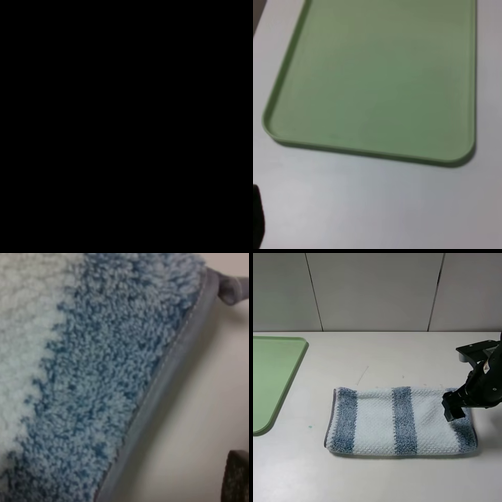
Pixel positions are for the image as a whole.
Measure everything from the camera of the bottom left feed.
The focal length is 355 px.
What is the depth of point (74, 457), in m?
0.146
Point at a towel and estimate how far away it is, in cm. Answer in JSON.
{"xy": [167, 366], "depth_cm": 13.6}
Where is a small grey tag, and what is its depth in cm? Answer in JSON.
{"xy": [237, 290], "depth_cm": 14.9}
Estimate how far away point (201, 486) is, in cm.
18.2
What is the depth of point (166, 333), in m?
0.132
